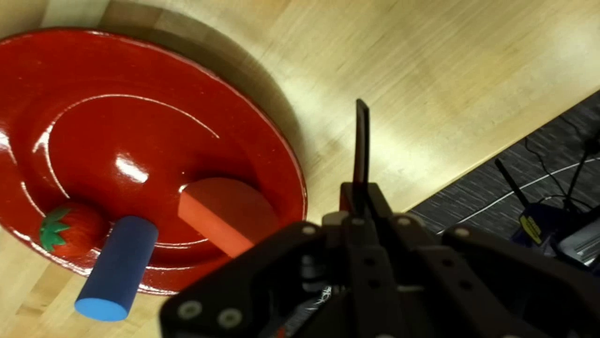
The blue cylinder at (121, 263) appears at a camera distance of two hundred seventy-five millimetres.
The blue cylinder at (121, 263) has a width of thirty-nine millimetres.
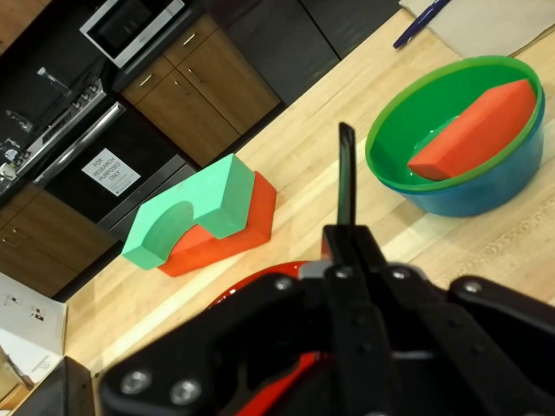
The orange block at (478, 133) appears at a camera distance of two hundred sixty-six millimetres.
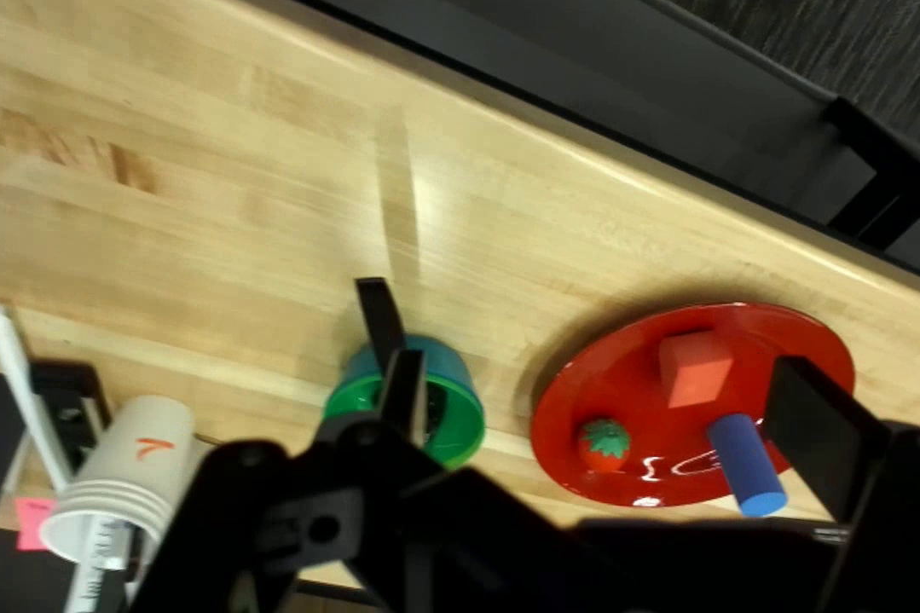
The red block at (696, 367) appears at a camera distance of four hundred thirty-six millimetres.
